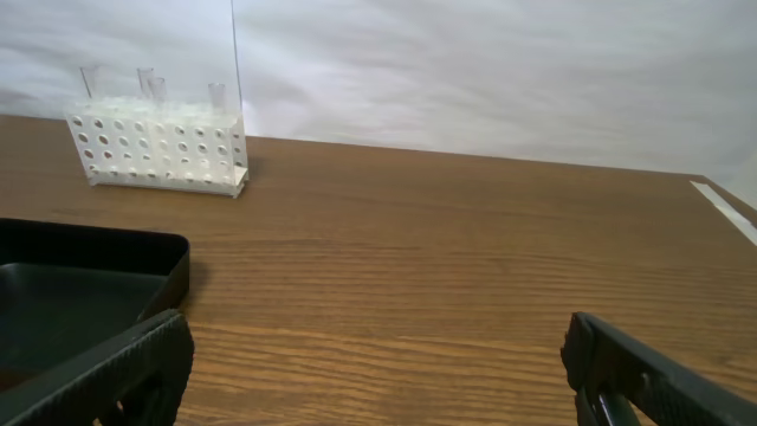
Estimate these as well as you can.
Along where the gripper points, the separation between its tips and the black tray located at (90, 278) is 15.9 centimetres.
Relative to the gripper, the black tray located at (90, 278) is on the left.
